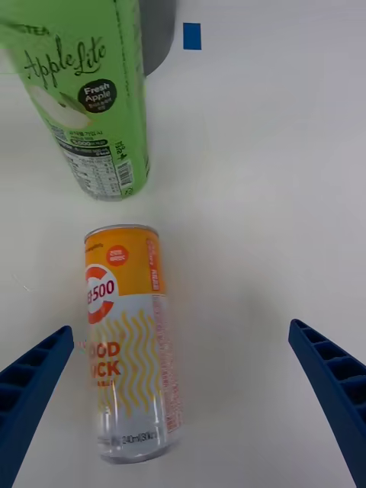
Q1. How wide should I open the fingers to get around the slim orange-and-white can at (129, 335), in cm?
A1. Around 5cm

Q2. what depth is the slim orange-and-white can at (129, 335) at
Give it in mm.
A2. Around 171mm

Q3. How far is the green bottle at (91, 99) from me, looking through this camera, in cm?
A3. Around 14cm

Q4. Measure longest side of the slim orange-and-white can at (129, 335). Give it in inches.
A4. Around 5in

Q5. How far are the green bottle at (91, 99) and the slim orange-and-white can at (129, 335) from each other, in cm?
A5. Around 13cm

